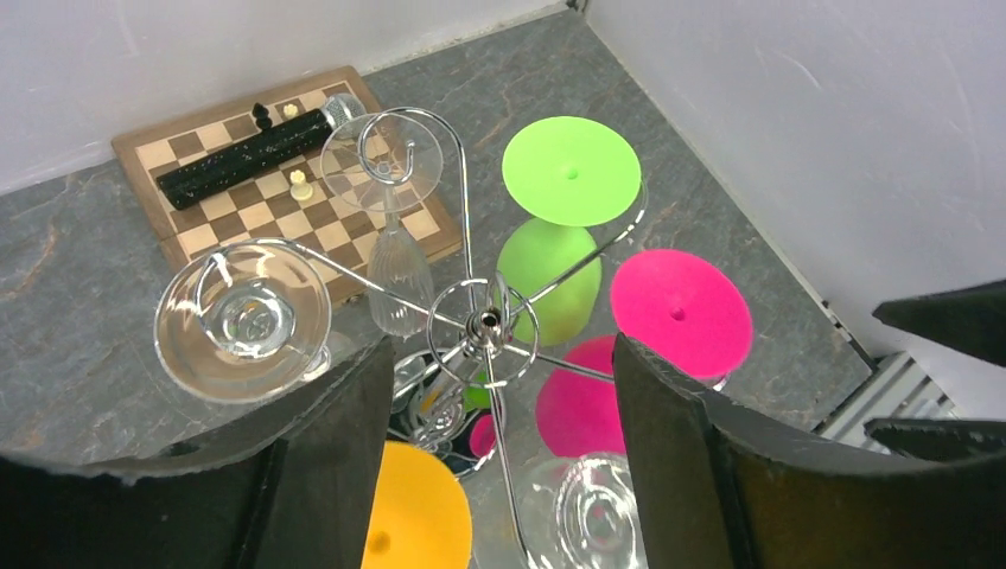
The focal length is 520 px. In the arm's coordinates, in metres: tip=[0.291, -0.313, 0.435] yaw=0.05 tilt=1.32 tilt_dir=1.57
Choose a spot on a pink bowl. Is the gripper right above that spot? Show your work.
Pink bowl: pixel (578, 420)
Where the gripper would land: (430, 475)
Gap right in the picture ≈ 0.083 m
Gap up in the picture ≈ 0.016 m
Picture right, in the arm's axes = (cos(yaw), sin(yaw)) = (cos(0.05), sin(0.05)) = (0.999, 0.050)
Picture up, in the arm's axes = (-sin(yaw), cos(yaw)) = (-0.050, 0.999)
Move = gap right * picture right + gap up * picture up = 0.083 * (0.999, 0.050) + 0.016 * (-0.050, 0.999) = (0.082, 0.020) m
Goal = tip + move = (0.291, -0.313) + (0.082, 0.020) = (0.373, -0.293) m
Distance to move = sqrt(0.082^2 + 0.020^2) = 0.084 m
Lined up (within 0.02 m)? 0.084 >= 0.02, so no
